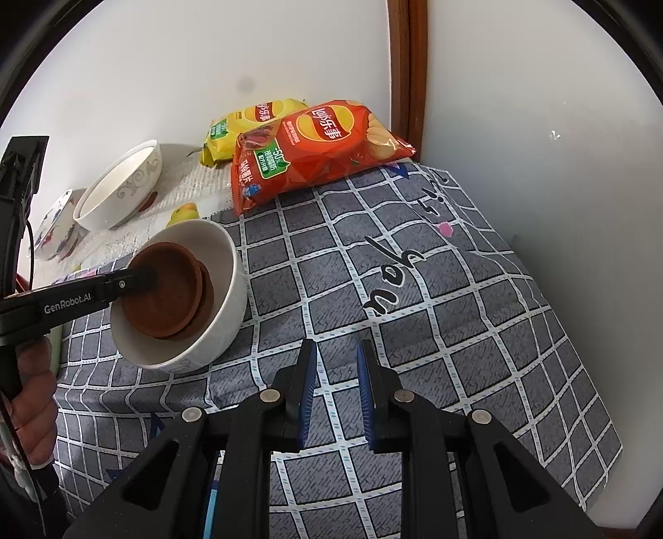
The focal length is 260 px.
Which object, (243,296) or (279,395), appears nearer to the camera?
(279,395)

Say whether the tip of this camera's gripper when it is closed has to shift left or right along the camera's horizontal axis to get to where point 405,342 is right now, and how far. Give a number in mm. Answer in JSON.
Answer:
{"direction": "right", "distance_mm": 48}

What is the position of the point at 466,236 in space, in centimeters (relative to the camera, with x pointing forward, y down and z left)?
(22.0, -4.4, -12.5)

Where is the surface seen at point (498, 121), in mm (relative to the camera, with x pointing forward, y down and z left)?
(242, -217, -219)

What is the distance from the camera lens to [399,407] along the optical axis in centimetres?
7.1

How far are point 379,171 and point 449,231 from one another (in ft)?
0.36

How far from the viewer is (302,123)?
0.791 feet

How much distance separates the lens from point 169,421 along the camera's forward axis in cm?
15.1

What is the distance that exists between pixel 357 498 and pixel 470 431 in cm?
11.5

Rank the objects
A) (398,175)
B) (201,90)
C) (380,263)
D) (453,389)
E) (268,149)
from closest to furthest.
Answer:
(453,389)
(380,263)
(268,149)
(398,175)
(201,90)

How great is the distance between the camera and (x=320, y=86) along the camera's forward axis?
37.0cm

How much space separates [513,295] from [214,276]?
24.4 cm

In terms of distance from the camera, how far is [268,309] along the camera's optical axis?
0.20 metres

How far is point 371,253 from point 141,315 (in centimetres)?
19.1

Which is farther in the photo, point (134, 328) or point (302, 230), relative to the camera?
point (302, 230)

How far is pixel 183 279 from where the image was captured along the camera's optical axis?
169 millimetres

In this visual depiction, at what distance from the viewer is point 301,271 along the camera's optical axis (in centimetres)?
20.9

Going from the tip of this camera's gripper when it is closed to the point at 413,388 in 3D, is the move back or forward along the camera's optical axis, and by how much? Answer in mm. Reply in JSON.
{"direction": "forward", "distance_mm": 26}

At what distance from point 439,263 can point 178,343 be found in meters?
0.21

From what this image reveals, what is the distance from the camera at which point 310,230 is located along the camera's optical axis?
0.24 m

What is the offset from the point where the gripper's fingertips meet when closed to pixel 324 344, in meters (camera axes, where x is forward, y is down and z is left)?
(0.036, 0.005, 0.009)

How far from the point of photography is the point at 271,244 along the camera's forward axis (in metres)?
0.23

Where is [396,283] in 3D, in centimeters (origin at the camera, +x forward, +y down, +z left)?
(18.1, 0.1, -4.3)

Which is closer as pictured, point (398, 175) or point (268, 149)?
point (268, 149)

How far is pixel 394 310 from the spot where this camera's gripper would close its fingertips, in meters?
0.06

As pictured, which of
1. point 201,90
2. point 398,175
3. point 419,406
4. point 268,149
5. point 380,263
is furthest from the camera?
point 201,90

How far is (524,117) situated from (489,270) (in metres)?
0.21
